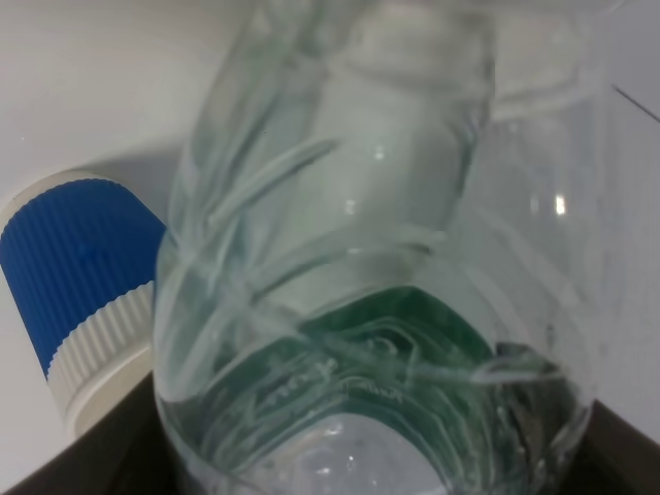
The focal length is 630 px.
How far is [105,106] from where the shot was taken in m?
0.218

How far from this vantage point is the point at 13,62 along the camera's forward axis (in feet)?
0.622

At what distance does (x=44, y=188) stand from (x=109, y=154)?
26 mm

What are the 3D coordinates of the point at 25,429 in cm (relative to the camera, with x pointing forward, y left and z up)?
(28.4, 13.7, -8.2)

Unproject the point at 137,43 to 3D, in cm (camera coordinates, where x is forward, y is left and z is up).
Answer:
(20.8, 6.4, 6.7)

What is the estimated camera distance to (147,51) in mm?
213

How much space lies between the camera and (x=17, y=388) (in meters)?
0.260

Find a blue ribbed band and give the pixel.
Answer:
(73, 279)

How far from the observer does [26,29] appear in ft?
0.604

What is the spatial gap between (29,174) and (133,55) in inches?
2.19

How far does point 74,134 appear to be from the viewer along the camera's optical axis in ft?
0.719

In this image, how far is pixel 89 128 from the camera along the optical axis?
22.1cm

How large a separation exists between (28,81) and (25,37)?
0.015 meters

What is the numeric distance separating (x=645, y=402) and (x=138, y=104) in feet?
1.190

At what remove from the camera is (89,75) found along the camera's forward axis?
0.206m
